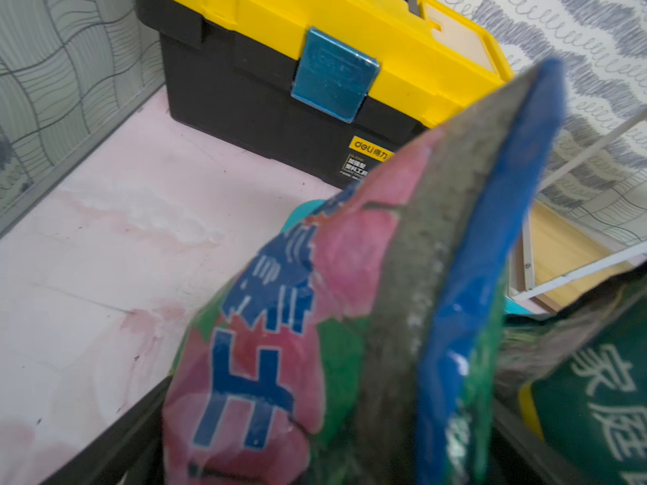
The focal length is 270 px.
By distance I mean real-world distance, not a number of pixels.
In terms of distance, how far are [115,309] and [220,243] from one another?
9.7 centimetres

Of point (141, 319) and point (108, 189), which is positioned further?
point (108, 189)

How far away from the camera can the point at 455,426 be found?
50mm

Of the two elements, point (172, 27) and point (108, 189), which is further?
point (108, 189)

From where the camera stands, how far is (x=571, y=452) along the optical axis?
76 millimetres

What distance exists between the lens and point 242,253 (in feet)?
0.89

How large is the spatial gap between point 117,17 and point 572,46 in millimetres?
596

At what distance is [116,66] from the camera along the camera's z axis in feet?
1.06

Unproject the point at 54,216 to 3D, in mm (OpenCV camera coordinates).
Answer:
(-230, -21, 224)

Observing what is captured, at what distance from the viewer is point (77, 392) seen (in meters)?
0.18

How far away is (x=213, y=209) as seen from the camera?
28.4 centimetres

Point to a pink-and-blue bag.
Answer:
(267, 357)

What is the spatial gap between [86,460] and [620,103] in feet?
2.24

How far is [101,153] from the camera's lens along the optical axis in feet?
0.87

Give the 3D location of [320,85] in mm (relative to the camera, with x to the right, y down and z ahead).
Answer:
(-3, -133, 243)

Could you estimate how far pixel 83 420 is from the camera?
17.5 cm

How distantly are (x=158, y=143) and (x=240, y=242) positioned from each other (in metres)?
0.14

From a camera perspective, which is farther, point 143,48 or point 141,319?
point 143,48
